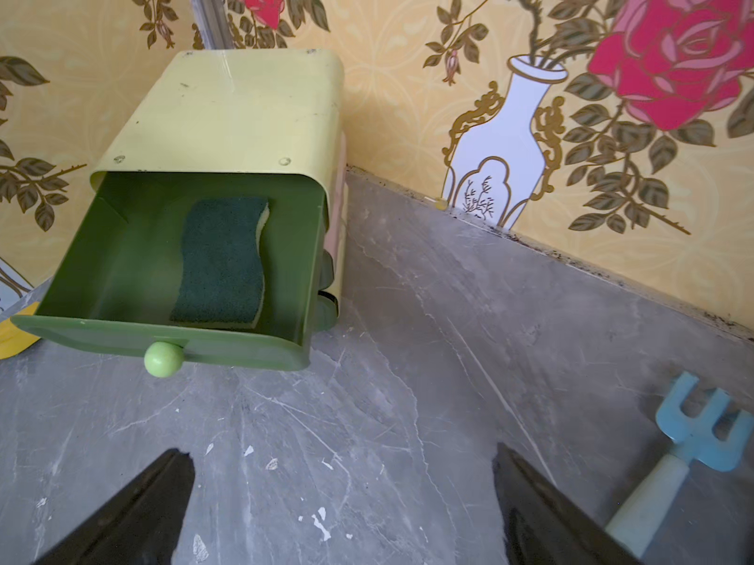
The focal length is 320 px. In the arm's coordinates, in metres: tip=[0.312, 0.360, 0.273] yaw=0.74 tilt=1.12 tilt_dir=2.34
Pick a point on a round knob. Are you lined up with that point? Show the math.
Round knob: pixel (162, 359)
Where the gripper would land if lowered vertically: (349, 523)
Offset right in the image ~ -0.118 m
Offset up in the image ~ 0.071 m
Image right, in the arm's axes = (cos(yaw), sin(yaw)) = (cos(0.74), sin(0.74)) = (0.738, 0.674)
Image up, in the arm's axes = (-sin(yaw), cos(yaw)) = (-0.674, 0.738)
Move = offset right * image right + offset up * image up = -0.118 * (0.738, 0.674) + 0.071 * (-0.674, 0.738) = (-0.135, -0.027) m
Goal = tip + move = (0.312, 0.360) + (-0.135, -0.027) = (0.177, 0.333) m
Distance to move = sqrt((-0.135)**2 + (-0.027)**2) = 0.138 m
Lined up (within 0.02 m)? 0.138 >= 0.02, so no
